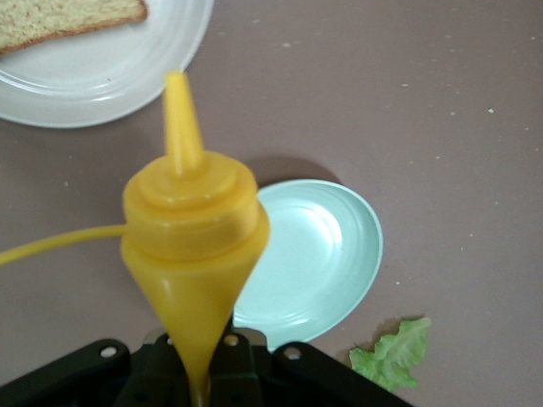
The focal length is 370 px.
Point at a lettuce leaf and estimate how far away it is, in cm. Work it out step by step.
Location: (397, 353)
Opposite edges: (351, 363), (425, 350)
Apparent size = √((425 − 351)² + (363 − 350)²) = 75 px
Actual size ≈ 10.0 cm
Depth = focal length × actual size / apparent size = 370 × 10.0 / 75 = 49.3 cm
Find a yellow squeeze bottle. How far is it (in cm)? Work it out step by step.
Location: (196, 232)
Opposite edges: (126, 217), (254, 263)
Apparent size = √((254 − 126)² + (263 − 217)²) = 136 px
Actual size ≈ 6.0 cm
Depth = focal length × actual size / apparent size = 370 × 6.0 / 136 = 16.3 cm
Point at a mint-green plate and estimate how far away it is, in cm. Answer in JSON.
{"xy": [314, 272], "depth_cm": 39.3}
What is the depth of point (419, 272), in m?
0.45
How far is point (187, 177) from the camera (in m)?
0.18
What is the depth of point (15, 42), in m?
0.23
